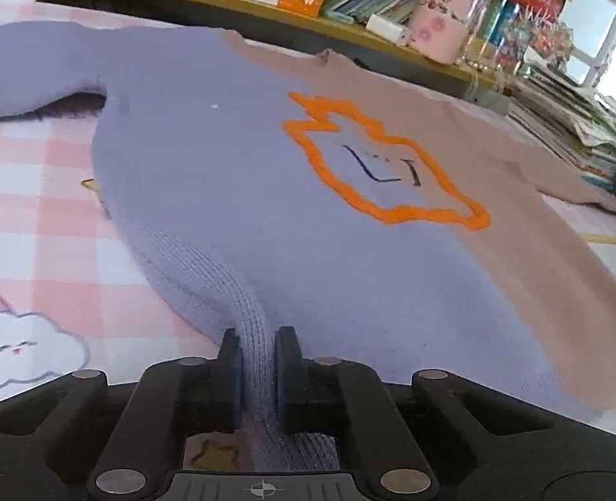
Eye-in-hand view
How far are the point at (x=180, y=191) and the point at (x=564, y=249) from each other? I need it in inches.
12.3
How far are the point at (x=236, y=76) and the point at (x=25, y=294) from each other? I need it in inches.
10.8
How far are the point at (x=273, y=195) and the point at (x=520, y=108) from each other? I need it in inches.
25.1
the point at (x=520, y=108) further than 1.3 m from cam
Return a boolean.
false
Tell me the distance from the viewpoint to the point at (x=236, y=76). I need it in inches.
14.8
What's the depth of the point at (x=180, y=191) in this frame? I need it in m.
0.234
